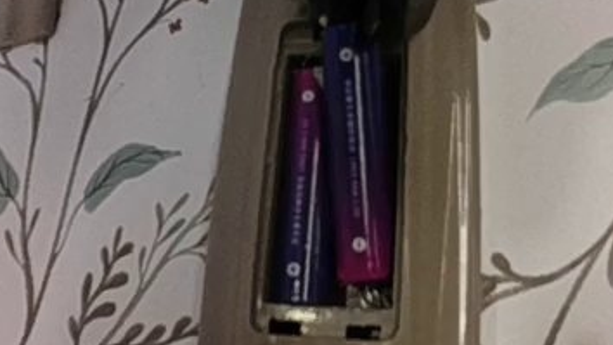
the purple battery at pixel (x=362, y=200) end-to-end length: 4 cm
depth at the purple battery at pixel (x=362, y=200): 9 cm
